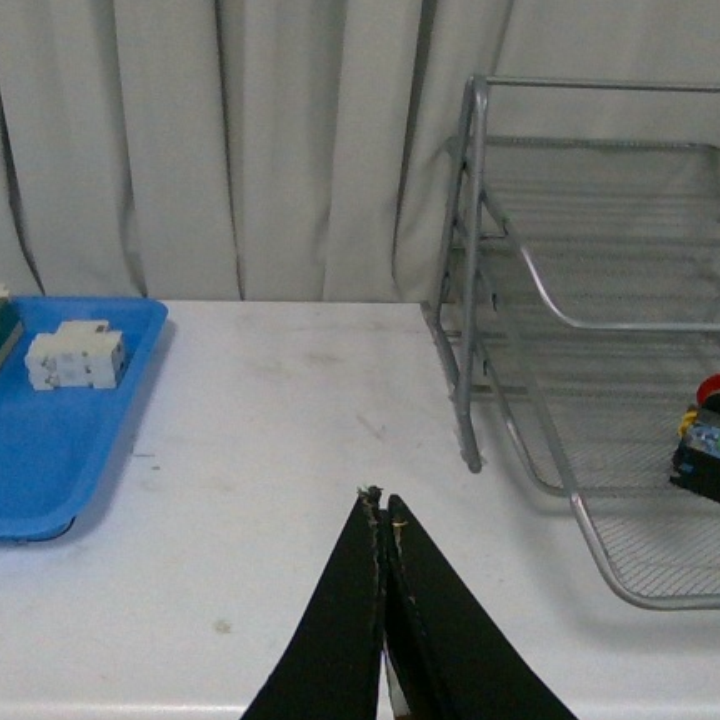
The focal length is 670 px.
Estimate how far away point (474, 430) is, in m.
0.561
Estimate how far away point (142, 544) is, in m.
0.446
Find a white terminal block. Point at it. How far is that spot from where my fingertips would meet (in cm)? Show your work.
Where the fingertips would meet: pixel (367, 493), depth ≈ 10.2 cm
White terminal block: pixel (74, 357), depth ≈ 59.3 cm
Forward = object depth - fingertip depth = 59.3 - 10.2 = 49.1 cm
Right of the fingertips ≈ -21.9 cm
Down from the fingertips ≈ -1.8 cm
Straight-line distance = √(forward² + right² + down²) = √(49.1² + (-21.9)² + (-1.8)²) = 53.8 cm
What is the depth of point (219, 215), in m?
0.697
